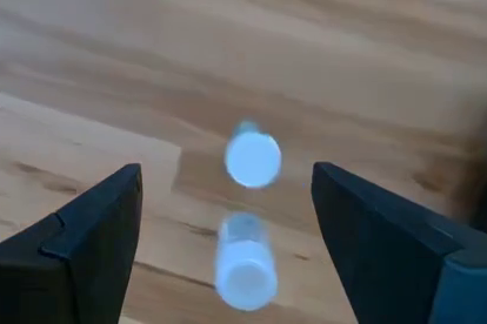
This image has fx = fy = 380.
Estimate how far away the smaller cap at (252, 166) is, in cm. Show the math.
True span ~ 2.7 cm
Opposite edges: (252, 132), (252, 187)
Span in pixels = 187 - 132 = 55 px
Depth = focal length * true span / span in pixels = 380 * 2.7 / 55 = 18.7 cm
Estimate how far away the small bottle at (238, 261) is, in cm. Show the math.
True span ~ 3.0 cm
Opposite edges: (217, 261), (273, 261)
Span in pixels = 273 - 217 = 56 px
Depth = focal length * true span / span in pixels = 380 * 3.0 / 56 = 20.4 cm
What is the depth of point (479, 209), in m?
0.23
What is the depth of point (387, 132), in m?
0.24
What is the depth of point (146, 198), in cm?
26.0
